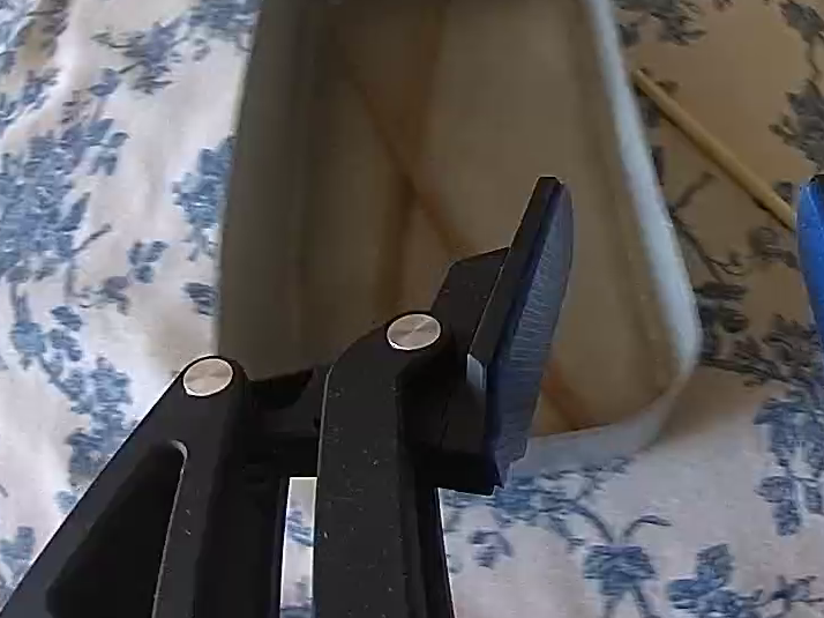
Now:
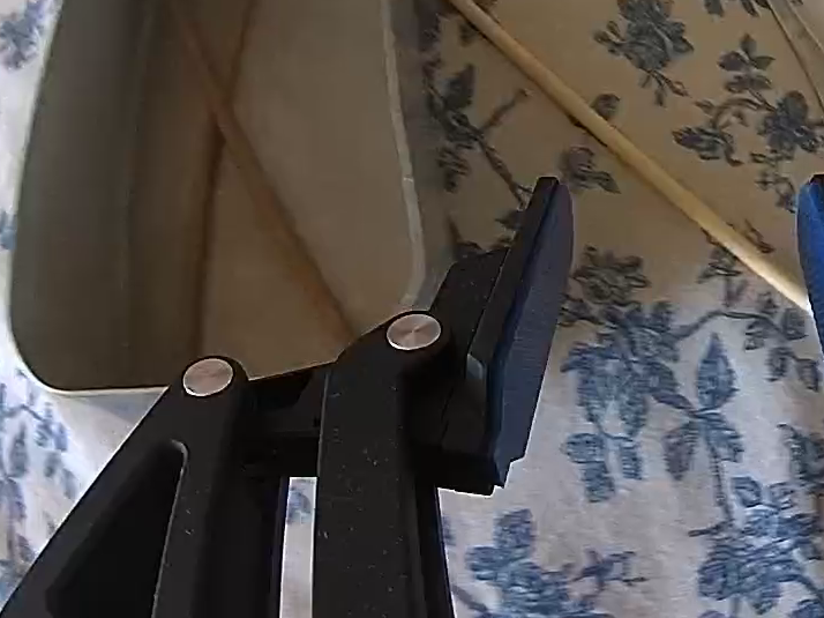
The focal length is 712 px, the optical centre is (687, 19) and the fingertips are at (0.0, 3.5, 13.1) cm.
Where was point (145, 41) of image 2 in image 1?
[308, 89]
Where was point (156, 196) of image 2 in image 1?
[334, 250]
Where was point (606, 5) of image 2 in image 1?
[778, 99]
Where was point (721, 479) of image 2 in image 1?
out of view
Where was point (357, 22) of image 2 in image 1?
[541, 94]
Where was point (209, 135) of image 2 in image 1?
[398, 195]
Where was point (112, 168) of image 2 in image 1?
[288, 218]
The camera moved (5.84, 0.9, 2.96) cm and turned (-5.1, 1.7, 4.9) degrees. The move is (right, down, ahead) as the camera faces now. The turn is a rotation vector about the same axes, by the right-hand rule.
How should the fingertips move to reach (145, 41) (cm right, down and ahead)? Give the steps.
In image 1: (308, 89)
Lens distortion: too large to triangulate
Depth by eye: about 21.8 cm
Right of the camera: about -21.1 cm
Down from the camera: about 0.8 cm
From the fingertips = (right, down, depth) - fingertips = (-21.1, 0.8, 21.8) - (0.0, 3.5, 13.1) = (-21.1, -2.7, 8.7) cm
Is that point where the fingertips would close? no
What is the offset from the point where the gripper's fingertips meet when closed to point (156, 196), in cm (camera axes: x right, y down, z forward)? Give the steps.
In image 1: (334, 250)
Lens distortion: too large to triangulate
Depth by eye: about 18.4 cm
Right of the camera: about -17.8 cm
Down from the camera: about 6.0 cm
From the fingertips = (right, down, depth) - fingertips = (-17.8, 6.0, 18.4) - (0.0, 3.5, 13.1) = (-17.8, 2.5, 5.3) cm
Is that point where the fingertips would close? no
